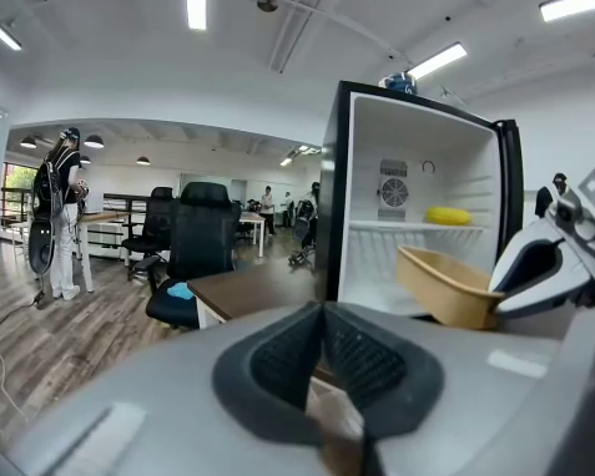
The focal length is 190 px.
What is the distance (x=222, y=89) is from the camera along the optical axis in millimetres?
2338

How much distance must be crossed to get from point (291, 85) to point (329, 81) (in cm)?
74.6

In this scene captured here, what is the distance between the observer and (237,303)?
47.5 centimetres

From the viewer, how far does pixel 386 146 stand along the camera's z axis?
1.509 ft

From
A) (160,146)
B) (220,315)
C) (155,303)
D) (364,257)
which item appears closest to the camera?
(220,315)

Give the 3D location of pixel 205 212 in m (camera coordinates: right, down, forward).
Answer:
(-0.655, -0.168, 1.269)

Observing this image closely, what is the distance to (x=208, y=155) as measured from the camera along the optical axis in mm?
4277

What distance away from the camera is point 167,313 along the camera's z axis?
0.886 meters

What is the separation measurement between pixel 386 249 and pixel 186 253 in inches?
49.41

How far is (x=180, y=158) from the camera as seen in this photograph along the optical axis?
13.256ft

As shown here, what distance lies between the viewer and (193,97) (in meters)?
2.227

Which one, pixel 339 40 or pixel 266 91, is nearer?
pixel 339 40

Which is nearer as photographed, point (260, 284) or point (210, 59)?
point (260, 284)

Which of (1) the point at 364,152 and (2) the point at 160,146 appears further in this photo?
(2) the point at 160,146

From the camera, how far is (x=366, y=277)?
52.7 centimetres

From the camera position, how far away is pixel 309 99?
2.850 m

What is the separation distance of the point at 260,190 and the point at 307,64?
3146 millimetres

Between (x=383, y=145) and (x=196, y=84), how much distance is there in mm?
3258

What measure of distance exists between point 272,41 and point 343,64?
1207 mm

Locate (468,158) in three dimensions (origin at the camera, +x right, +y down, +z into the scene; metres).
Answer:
(0.462, -0.202, 0.361)

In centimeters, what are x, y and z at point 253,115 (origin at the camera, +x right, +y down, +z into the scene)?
(-74.9, -196.2, 263.3)

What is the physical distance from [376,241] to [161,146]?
532.5 centimetres

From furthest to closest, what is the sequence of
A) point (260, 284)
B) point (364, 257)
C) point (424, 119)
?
point (260, 284)
point (364, 257)
point (424, 119)
